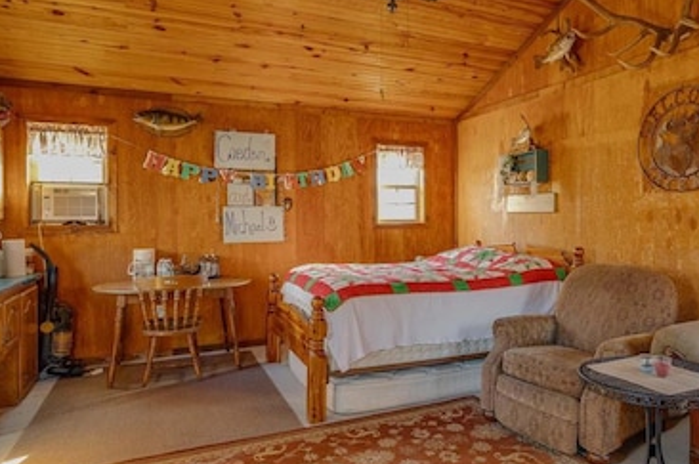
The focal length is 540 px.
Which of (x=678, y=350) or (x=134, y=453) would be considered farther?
(x=134, y=453)

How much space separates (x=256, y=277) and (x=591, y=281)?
3334 mm

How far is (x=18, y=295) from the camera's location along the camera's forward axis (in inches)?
163

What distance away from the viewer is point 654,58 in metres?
3.44

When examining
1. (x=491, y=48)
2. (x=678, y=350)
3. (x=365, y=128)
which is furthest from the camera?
(x=365, y=128)

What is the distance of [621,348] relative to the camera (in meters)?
2.59

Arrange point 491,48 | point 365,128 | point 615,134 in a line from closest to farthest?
point 615,134 < point 491,48 < point 365,128

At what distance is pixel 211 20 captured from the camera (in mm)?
4366

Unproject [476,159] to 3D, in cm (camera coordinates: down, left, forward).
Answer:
(-79, -139, 573)

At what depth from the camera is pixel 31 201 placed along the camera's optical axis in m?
5.09

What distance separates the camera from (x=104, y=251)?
5232 millimetres

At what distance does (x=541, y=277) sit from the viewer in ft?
13.1

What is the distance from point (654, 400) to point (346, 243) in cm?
412

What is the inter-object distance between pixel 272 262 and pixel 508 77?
9.80 ft

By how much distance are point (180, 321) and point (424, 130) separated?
3234 millimetres

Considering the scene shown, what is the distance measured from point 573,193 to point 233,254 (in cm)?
325

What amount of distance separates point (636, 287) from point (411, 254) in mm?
3156

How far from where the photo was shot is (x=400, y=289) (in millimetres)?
3581

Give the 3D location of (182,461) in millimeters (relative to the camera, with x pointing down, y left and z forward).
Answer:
(1209, 855, 3049)

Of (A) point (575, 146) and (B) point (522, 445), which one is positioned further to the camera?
(A) point (575, 146)

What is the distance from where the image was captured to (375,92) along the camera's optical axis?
5.48 m

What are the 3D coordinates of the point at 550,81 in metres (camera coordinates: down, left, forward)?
(-1.31, -1.76, 4.50)

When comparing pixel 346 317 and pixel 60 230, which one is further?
pixel 60 230
